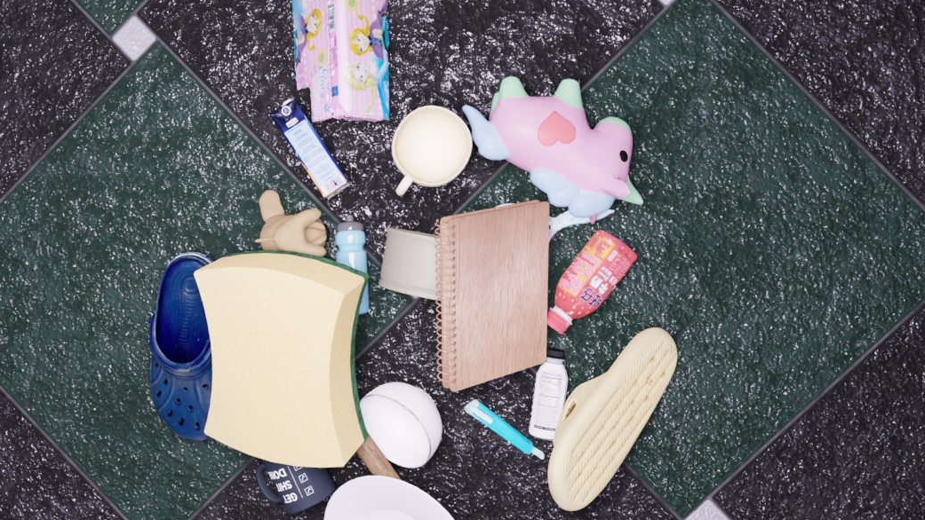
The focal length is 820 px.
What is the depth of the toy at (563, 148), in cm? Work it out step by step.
Opposite edges: (493, 95), (642, 200)
Physical size across the line of sight ≈ 22.6 cm
Size in pixels = √((642 − 493)² + (200 − 95)²) = 182 px
Distance from the camera = focal length × physical size / size in pixels = 820 × 22.6 / 182 = 101.8 cm
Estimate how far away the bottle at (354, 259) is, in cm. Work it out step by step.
Opposite edges: (353, 218), (359, 313)
Physical size across the line of sight ≈ 12.5 cm
Size in pixels = √((359 − 353)² + (313 − 218)²) = 95 px
Distance from the camera = focal length × physical size / size in pixels = 820 × 12.5 / 95 = 107.9 cm
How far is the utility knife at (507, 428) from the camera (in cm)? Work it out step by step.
Opposite edges: (467, 403), (545, 458)
Physical size across the line of sight ≈ 12.6 cm
Size in pixels = √((545 − 467)² + (458 − 403)²) = 95 px
Distance from the camera = focal length × physical size / size in pixels = 820 × 12.6 / 95 = 108.8 cm
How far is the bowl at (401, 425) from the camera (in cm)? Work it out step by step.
Opposite edges: (401, 382), (401, 467)
Physical size across the line of sight ≈ 11.0 cm
Size in pixels = 467 − 382 = 85 px
Distance from the camera = focal length × physical size / size in pixels = 820 × 11.0 / 85 = 106.1 cm
